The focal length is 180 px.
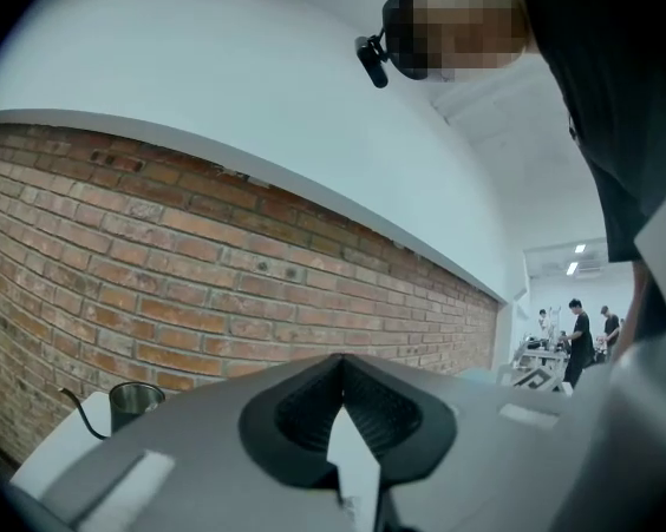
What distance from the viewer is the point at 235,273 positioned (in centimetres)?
43.6

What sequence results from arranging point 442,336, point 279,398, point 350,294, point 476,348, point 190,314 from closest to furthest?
1. point 279,398
2. point 190,314
3. point 350,294
4. point 442,336
5. point 476,348

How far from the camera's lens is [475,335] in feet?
3.788

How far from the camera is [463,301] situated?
1054mm

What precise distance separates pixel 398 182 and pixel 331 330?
0.576 metres

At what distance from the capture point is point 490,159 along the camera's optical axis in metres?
1.515

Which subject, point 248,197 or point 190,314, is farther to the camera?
point 248,197

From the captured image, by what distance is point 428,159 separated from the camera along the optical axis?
762 mm

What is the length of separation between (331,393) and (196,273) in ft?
1.491

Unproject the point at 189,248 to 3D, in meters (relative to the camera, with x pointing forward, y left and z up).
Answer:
(0.384, 0.360, 0.046)

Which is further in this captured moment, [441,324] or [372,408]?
[441,324]

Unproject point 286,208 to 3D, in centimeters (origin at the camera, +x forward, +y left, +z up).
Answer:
(52.3, 14.2, 17.6)

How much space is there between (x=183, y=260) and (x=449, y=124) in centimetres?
196.8

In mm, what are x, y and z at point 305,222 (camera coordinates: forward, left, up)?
(549, 87, 137)

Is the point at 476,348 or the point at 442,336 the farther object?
the point at 476,348

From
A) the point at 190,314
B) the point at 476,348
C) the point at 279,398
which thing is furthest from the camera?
the point at 476,348

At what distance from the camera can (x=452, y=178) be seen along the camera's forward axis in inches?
35.63

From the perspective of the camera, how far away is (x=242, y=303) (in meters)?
0.435

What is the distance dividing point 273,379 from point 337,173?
49.6cm

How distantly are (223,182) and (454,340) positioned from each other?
138.8 cm

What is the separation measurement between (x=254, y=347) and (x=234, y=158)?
1.582ft

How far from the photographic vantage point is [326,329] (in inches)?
21.40

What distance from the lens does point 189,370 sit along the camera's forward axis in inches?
13.41
